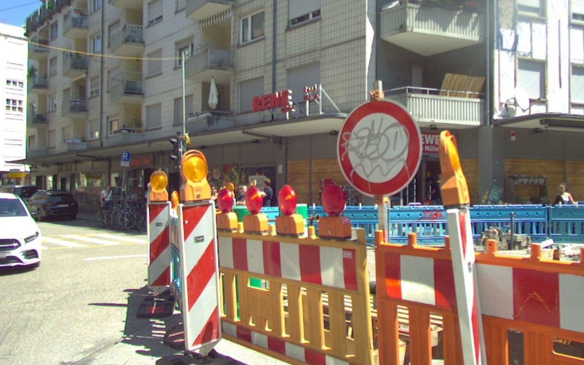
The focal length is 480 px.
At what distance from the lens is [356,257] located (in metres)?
11.7

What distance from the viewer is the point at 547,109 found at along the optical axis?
16891 millimetres

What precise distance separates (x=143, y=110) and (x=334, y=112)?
13.3m

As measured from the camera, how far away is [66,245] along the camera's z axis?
14314 mm

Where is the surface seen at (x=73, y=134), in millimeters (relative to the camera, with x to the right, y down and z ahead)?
(-15323, -3293, 33176)

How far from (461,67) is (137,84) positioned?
663 inches

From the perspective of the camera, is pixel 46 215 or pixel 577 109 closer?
pixel 577 109

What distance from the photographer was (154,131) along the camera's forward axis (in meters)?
24.3

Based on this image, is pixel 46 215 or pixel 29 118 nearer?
pixel 46 215

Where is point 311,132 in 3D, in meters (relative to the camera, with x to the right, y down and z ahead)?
(0.66, -1.67, 16.45)

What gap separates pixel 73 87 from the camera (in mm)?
33159

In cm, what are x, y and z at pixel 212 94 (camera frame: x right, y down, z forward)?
(-332, -357, 1985)

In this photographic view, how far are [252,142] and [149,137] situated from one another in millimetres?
7963

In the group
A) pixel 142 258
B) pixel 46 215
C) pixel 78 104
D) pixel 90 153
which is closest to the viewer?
pixel 142 258

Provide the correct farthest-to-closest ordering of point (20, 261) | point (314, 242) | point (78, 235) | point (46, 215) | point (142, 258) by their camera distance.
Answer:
point (46, 215) → point (78, 235) → point (142, 258) → point (20, 261) → point (314, 242)

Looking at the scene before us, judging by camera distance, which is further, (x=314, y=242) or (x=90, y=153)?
(x=90, y=153)

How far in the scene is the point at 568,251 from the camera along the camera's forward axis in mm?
12475

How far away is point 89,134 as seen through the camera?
3034 cm

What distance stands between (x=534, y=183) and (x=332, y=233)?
4568 mm

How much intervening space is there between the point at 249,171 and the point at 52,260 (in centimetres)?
1014

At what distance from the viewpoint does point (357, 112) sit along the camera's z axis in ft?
50.8

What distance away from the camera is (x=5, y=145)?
51.7 meters

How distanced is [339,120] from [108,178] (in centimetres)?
1993
